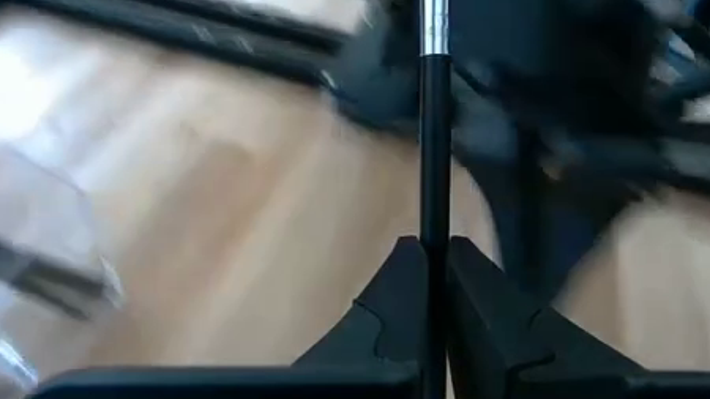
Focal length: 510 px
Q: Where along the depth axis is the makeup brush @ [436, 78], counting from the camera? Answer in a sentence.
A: The image puts the makeup brush @ [436, 78] at a depth of 9.9 centimetres.
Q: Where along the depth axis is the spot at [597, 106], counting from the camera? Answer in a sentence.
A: The image puts the spot at [597, 106] at a depth of 16.7 centimetres.
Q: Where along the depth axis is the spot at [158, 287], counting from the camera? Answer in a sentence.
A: The image puts the spot at [158, 287] at a depth of 28.9 centimetres.
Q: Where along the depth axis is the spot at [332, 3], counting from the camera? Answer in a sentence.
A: The image puts the spot at [332, 3] at a depth of 51.8 centimetres.
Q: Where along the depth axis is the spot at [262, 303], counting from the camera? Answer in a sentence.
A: The image puts the spot at [262, 303] at a depth of 28.8 centimetres.
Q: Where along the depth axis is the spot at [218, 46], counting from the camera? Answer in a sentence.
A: The image puts the spot at [218, 46] at a depth of 43.2 centimetres.
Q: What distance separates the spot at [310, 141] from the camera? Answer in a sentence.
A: The spot at [310, 141] appears at a camera distance of 38.3 centimetres.
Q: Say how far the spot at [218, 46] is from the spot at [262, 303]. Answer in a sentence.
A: A straight line from the spot at [218, 46] to the spot at [262, 303] would be 24.3 centimetres long.
